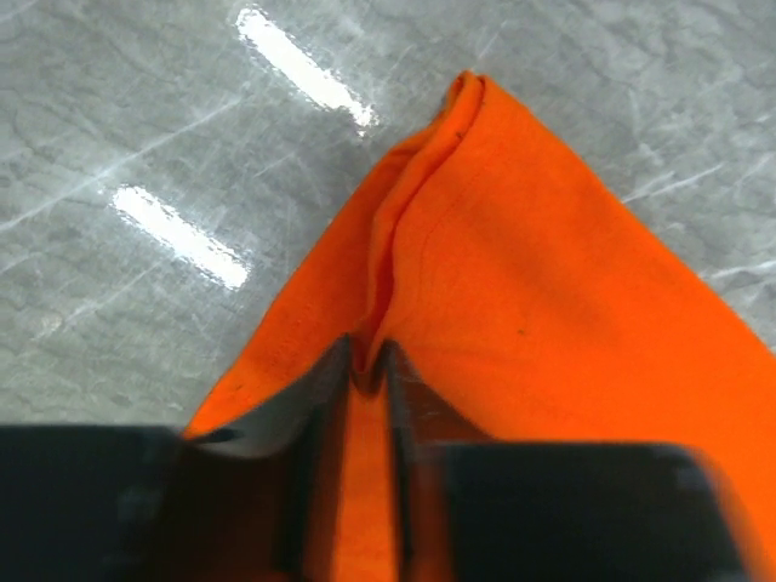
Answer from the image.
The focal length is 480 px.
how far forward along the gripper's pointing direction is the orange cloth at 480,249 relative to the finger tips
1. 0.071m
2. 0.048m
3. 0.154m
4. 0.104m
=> 2
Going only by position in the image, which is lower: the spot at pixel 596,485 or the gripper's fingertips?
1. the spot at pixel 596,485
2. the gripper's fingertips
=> 1
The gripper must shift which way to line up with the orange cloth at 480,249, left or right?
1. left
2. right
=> 2
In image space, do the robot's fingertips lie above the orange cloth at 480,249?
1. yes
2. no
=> 2
